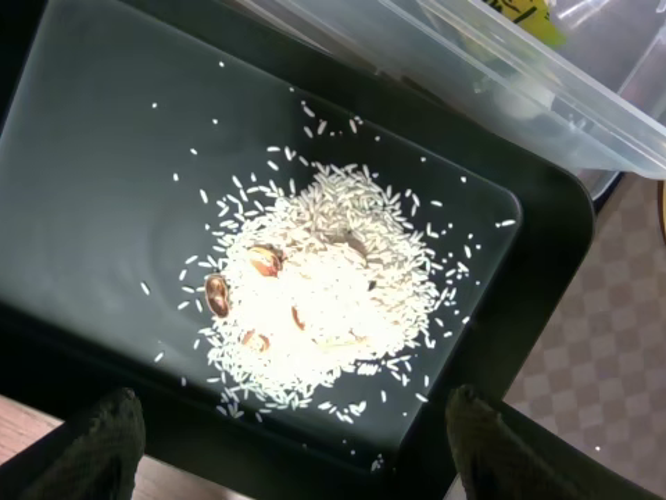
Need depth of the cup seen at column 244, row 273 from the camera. Not in view.
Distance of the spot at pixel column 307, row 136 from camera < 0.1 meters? No.
